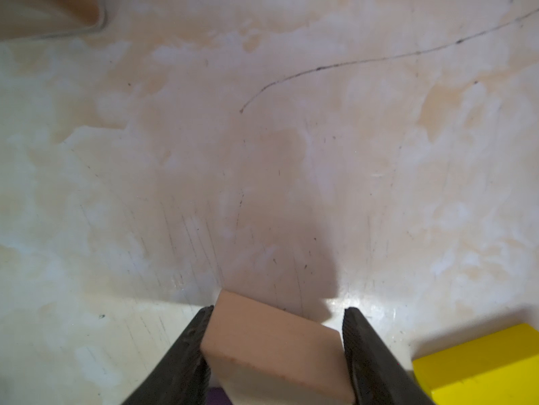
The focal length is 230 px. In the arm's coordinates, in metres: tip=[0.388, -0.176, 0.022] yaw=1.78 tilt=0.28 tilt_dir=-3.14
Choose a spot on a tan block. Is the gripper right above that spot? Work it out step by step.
Tan block: pixel (275, 350)
Going straight down, the gripper lands at: (274, 322)
Error right in the image ≈ -0.001 m
Error up in the image ≈ 0.004 m
Image right, in the arm's axes = (cos(yaw), sin(yaw)) = (cos(1.78), sin(1.78)) = (-0.208, 0.978)
Image up, in the arm's axes = (-sin(yaw), cos(yaw)) = (-0.978, -0.208)
Move = error right · image right + error up · image up = -0.001 · (-0.208, 0.978) + 0.004 · (-0.978, -0.208) = (-0.004, -0.002) m
Target = tip + move = (0.388, -0.176) + (-0.004, -0.002) = (0.384, -0.178) m
Length of the move = √((-0.004)² + (-0.002)²) = 0.004 m
Lined up (within 0.02 m)? 0.004 < 0.02, so yes
